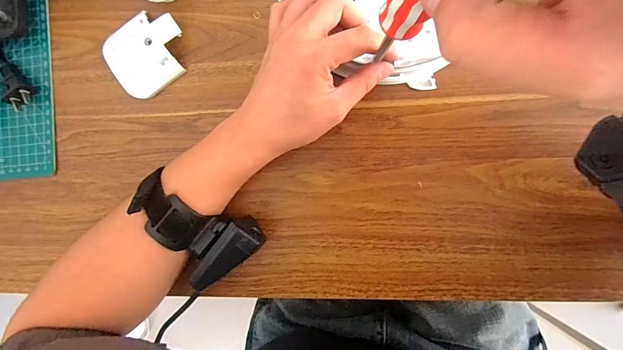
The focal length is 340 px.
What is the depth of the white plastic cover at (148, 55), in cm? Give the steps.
Endpoints: (115, 79), (180, 29)
Physical size ≈ 7.9 cm
Apparent size = √((180 - 115)² + (79 - 29)²) = 82 px
Depth = focal length · physical size / apparent size = 340 · 7.9 / 82 = 32.8 cm
